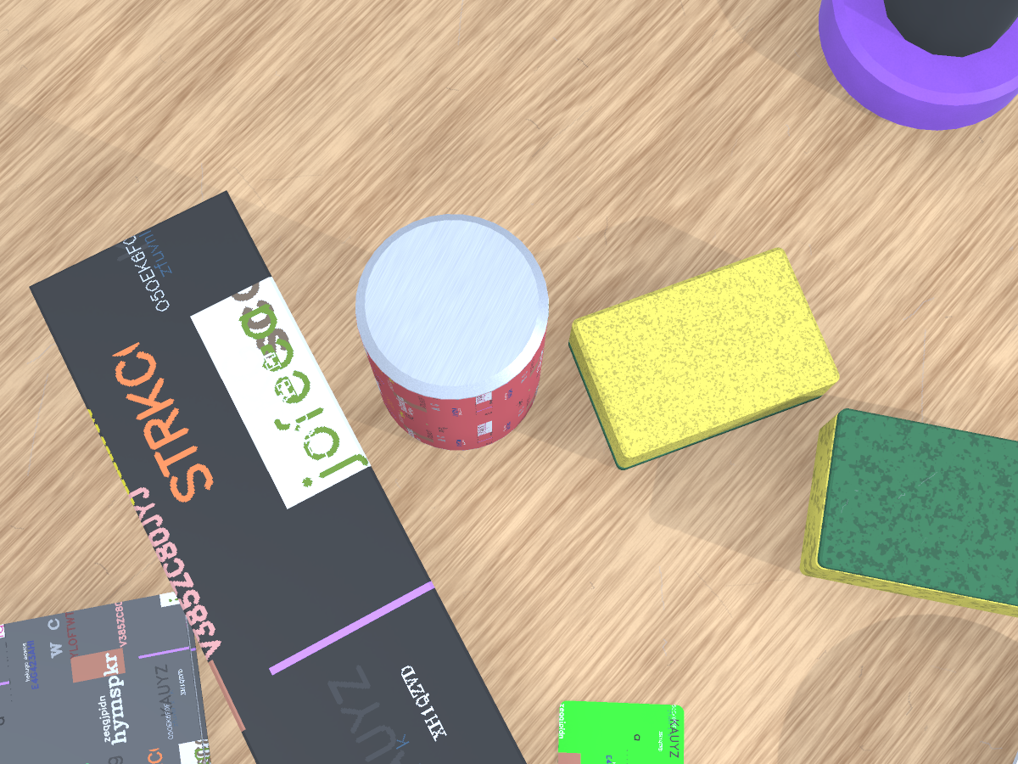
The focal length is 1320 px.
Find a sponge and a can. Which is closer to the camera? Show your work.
Sponge: pixel (701, 357), depth ≈ 57.5 cm
Can: pixel (454, 328), depth ≈ 49.7 cm
Comparison: 49.7 < 57.5
Answer: can
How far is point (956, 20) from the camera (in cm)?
57.9
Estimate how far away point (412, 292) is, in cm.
50.0
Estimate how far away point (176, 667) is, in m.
0.56
